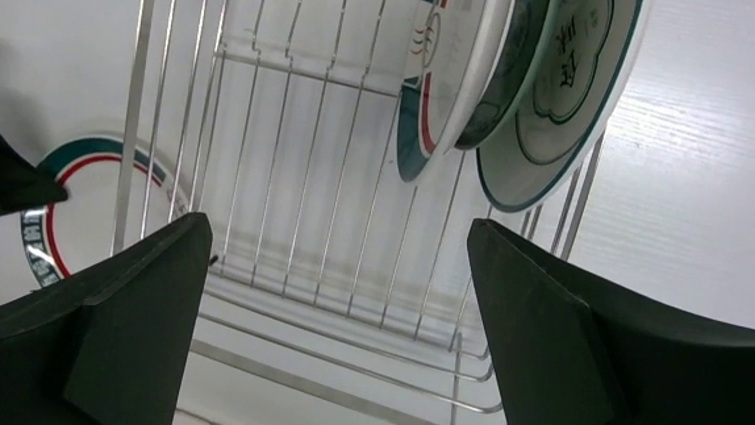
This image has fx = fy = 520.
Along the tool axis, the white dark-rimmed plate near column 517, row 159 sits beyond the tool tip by 12 centimetres.
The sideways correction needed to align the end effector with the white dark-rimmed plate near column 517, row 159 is 11 centimetres right.
